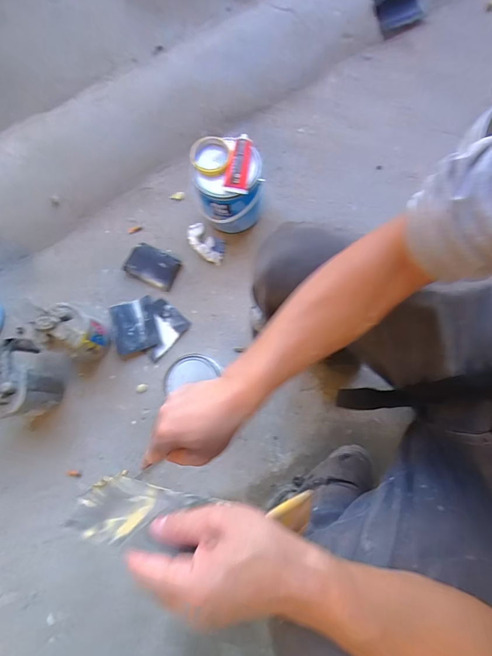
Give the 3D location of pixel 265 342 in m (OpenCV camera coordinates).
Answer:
(0.019, 0.015, 0.328)

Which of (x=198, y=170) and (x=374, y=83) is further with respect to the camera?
(x=374, y=83)

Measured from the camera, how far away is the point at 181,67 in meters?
0.969

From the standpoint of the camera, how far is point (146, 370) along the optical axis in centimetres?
82.1

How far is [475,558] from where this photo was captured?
325mm

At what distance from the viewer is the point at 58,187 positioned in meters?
0.896

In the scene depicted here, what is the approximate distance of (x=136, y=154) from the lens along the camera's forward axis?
0.928 m

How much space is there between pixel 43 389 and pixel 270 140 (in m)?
0.869

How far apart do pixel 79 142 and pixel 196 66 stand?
15.89 inches

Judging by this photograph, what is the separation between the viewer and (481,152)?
23.4cm

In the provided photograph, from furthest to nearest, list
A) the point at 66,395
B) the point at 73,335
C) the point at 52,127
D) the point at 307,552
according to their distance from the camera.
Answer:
the point at 52,127 → the point at 66,395 → the point at 73,335 → the point at 307,552

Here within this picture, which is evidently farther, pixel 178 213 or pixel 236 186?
pixel 178 213

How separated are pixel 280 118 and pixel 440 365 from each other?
2.930ft

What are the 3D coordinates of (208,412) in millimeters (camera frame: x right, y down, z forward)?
(-37, 82, 324)

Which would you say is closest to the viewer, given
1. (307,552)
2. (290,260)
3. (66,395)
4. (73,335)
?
(307,552)

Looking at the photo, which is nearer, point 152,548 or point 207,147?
point 152,548

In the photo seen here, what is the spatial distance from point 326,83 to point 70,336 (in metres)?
0.991

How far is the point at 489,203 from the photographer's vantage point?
0.725 feet

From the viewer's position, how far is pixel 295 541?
0.250 meters

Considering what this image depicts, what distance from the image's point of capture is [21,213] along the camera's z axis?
2.959ft

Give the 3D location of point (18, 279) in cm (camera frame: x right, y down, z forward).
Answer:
(-62.5, -13.2, 91.4)

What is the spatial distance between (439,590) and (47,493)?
0.807 m

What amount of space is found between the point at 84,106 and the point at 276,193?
23.36 inches
